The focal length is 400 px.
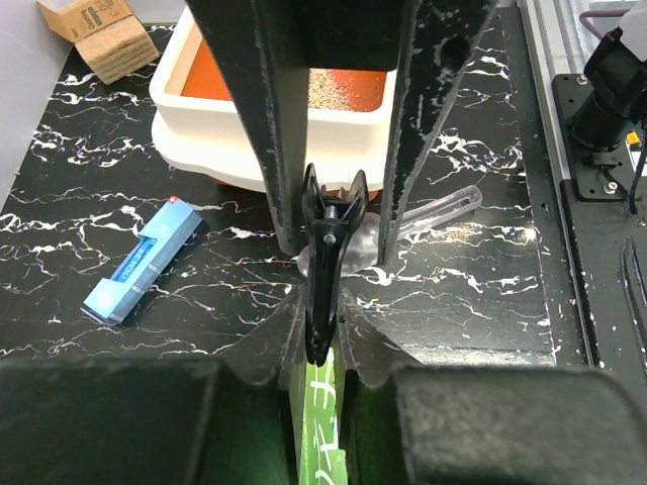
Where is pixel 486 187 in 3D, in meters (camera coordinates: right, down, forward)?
(0.204, -0.074, 0.496)

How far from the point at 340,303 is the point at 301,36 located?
9.6 centimetres

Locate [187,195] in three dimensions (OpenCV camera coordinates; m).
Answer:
(-0.183, -0.068, 0.524)

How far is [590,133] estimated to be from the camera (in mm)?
480

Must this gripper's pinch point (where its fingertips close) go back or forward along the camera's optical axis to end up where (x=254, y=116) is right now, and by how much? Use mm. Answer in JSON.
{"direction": "back", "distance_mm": 30}

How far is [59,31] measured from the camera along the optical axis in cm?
59.7

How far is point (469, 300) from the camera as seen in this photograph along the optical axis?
441 mm

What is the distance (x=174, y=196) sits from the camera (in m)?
0.486

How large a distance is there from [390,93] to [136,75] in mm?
467

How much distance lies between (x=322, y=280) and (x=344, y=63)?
0.295 feet

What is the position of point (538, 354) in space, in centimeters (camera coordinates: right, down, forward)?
(22.6, 11.4, 41.4)

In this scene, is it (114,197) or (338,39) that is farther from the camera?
(114,197)

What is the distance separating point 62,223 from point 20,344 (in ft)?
0.519

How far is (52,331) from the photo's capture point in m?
0.463

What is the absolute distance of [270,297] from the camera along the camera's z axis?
0.460 m

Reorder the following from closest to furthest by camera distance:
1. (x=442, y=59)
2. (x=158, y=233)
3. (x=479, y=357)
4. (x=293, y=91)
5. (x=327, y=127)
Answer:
(x=442, y=59), (x=293, y=91), (x=327, y=127), (x=479, y=357), (x=158, y=233)

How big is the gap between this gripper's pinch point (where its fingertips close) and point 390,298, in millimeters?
312

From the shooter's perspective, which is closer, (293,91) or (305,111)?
(293,91)

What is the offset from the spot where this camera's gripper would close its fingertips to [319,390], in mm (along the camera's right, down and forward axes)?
(-1, 70, 94)

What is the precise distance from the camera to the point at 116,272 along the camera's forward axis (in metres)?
0.465

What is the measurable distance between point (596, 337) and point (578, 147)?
24.0cm

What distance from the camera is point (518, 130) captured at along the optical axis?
526 mm

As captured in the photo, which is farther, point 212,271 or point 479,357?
point 212,271

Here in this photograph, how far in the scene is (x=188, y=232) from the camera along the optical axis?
0.491m

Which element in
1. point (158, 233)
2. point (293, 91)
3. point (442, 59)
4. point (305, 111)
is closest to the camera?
point (442, 59)

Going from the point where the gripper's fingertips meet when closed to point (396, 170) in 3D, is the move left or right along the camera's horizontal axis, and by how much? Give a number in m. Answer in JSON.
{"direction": "right", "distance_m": 0.025}

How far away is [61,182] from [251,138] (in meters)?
0.552
